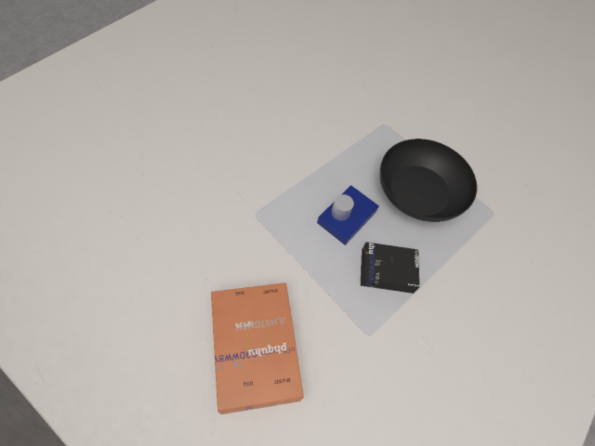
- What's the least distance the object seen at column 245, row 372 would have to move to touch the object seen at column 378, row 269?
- Approximately 9.7 cm.
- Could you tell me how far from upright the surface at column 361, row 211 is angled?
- Approximately 90 deg.
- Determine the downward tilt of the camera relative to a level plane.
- Approximately 60 deg.
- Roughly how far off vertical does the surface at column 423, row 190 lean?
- Approximately 90 deg.
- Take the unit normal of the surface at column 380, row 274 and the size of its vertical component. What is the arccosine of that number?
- Approximately 0 deg.
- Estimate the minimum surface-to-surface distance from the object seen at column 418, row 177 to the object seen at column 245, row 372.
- Approximately 18.6 cm.
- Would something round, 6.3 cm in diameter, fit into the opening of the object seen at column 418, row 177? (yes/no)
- Yes.
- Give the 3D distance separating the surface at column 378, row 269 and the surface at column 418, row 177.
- Approximately 17.8 cm.
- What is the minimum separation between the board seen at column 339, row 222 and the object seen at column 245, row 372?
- Approximately 10.6 cm.
